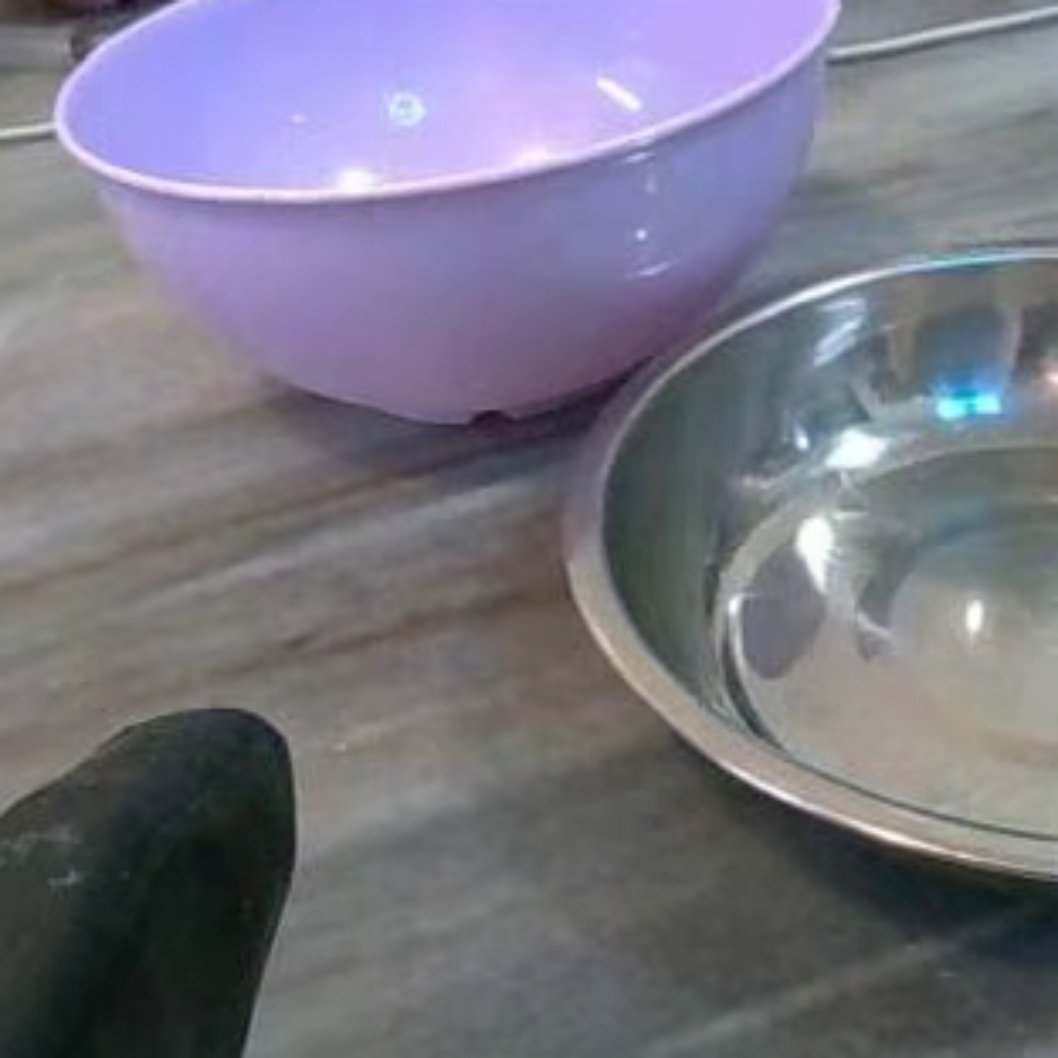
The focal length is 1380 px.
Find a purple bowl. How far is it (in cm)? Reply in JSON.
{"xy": [449, 133], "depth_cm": 29.6}
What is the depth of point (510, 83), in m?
0.295
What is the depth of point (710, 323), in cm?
22.3
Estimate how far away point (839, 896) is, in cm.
17.5
